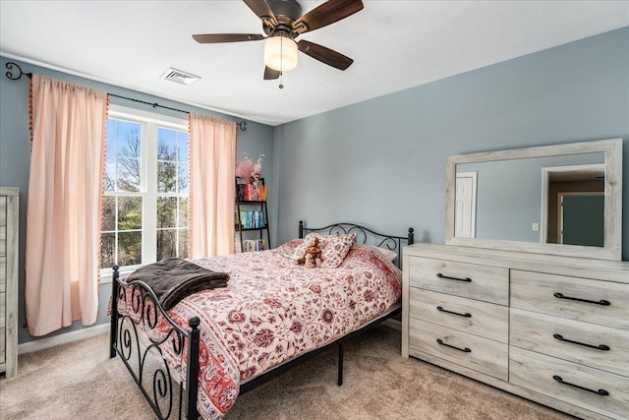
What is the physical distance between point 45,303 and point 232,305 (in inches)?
84.5

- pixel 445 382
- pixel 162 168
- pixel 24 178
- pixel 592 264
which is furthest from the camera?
pixel 162 168

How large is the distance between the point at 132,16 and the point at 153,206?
2049mm

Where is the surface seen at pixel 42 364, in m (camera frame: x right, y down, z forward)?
(-2.21, 1.26, 2.37)

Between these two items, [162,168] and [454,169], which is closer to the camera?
[454,169]

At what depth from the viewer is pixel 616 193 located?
6.50ft

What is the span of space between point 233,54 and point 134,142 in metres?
1.73

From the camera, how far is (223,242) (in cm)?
382

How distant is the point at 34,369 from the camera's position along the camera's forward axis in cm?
229

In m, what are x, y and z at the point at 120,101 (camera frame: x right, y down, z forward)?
(-2.06, -1.15, 3.09)

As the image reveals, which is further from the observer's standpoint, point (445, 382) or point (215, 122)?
point (215, 122)

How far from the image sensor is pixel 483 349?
2.12 m

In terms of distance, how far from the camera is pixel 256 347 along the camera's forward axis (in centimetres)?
158

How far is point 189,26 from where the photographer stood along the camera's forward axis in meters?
2.04

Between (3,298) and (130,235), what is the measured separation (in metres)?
1.24

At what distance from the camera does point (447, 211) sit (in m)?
2.73

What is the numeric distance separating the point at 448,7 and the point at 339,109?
77.4 inches

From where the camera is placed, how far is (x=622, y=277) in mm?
1664

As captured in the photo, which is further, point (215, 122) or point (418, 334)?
point (215, 122)

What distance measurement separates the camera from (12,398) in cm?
194

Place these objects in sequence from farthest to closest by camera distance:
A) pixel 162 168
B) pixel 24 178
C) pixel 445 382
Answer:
pixel 162 168 → pixel 24 178 → pixel 445 382

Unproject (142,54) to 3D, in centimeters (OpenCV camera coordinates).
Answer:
(-143, -130, 243)

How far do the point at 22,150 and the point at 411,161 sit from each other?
3632 mm
